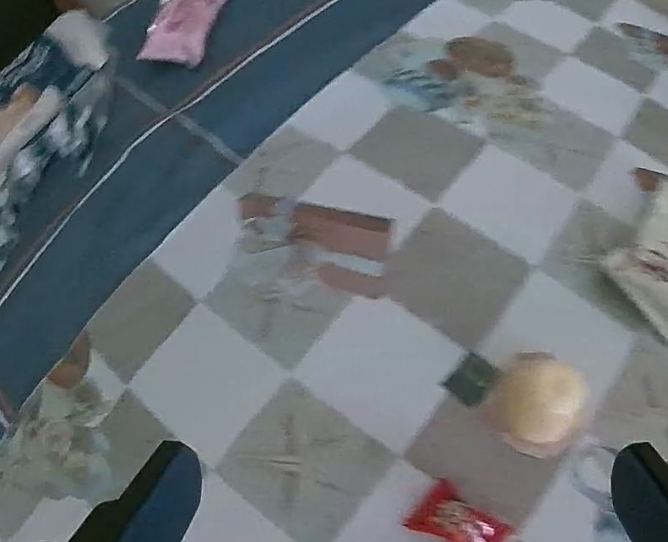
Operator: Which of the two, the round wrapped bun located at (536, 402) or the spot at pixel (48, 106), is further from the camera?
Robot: the spot at pixel (48, 106)
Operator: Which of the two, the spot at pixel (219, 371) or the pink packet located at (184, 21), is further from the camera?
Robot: the pink packet located at (184, 21)
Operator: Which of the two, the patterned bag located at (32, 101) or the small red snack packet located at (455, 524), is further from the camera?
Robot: the patterned bag
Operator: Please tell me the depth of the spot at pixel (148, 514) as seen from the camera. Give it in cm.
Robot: about 8.4 cm
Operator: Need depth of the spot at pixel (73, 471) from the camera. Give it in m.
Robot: about 0.239 m
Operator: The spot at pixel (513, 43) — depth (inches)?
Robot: about 13.9 in
